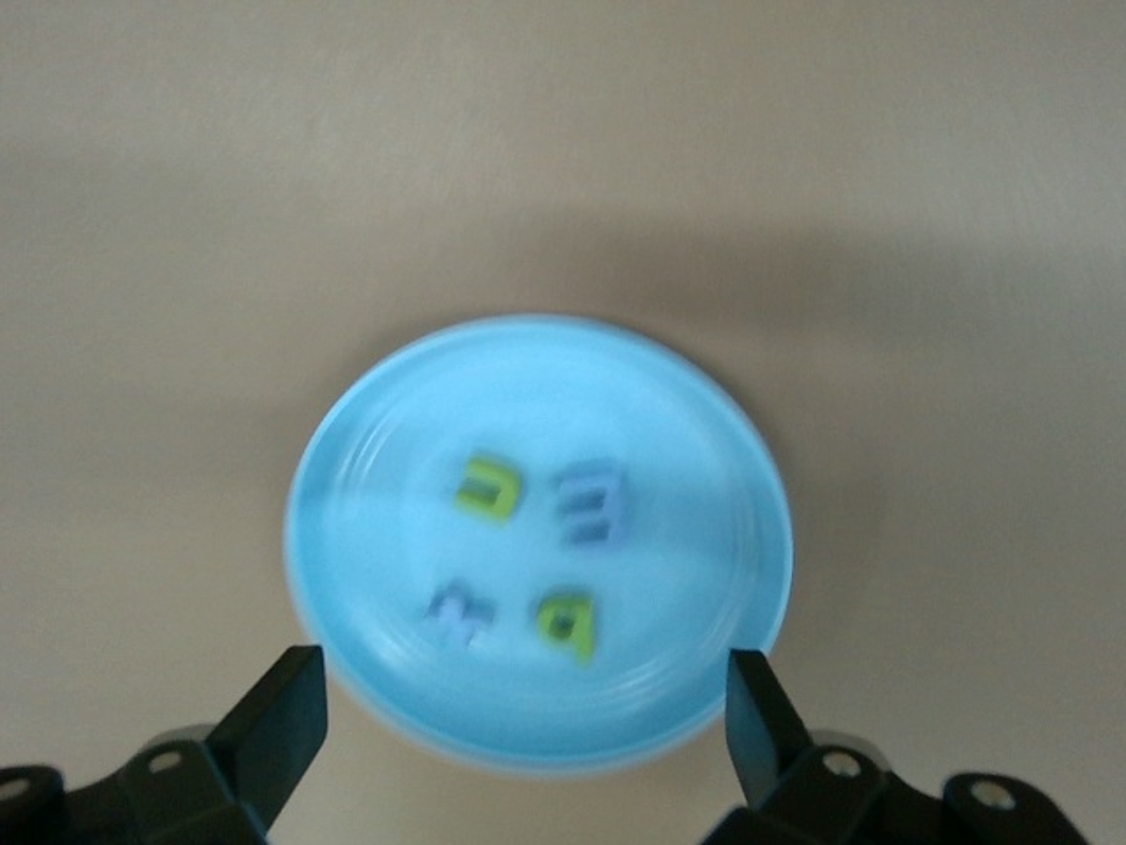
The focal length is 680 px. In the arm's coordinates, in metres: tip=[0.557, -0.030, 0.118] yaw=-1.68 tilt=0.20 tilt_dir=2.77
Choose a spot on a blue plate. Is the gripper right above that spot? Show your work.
Blue plate: at (537, 523)
Where the gripper would land: (558, 497)
Error right in the picture ≈ -0.010 m
Error up in the picture ≈ -0.012 m
Picture right, in the arm's axes = (cos(yaw), sin(yaw)) = (cos(-1.68), sin(-1.68)) = (-0.109, -0.994)
Picture up, in the arm's axes = (-sin(yaw), cos(yaw)) = (0.994, -0.109)
Move = error right × picture right + error up × picture up = -0.010 × (-0.109, -0.994) + (-0.012) × (0.994, -0.109) = (-0.011, 0.011) m
Target = tip + move = (0.557, -0.030) + (-0.011, 0.011) = (0.546, -0.019) m
Distance to move = √((-0.011)² + 0.011²) = 0.016 m
Lined up (within 0.02 m)? 0.016 < 0.02, so yes
